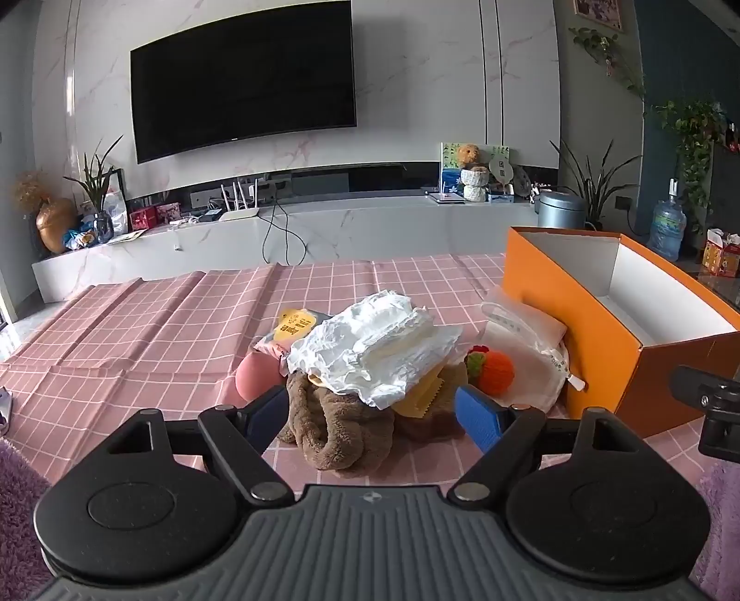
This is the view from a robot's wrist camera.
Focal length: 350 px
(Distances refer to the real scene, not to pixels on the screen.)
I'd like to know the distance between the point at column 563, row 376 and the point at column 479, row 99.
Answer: About 1.78 m.
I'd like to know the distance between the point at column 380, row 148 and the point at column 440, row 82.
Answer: About 0.50 m.
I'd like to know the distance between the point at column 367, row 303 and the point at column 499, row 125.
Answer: About 1.78 m.
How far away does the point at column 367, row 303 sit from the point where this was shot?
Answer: About 0.31 m.
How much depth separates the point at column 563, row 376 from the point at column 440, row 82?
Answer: About 1.22 m.
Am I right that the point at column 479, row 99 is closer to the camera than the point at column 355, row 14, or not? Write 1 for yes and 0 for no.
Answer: 0
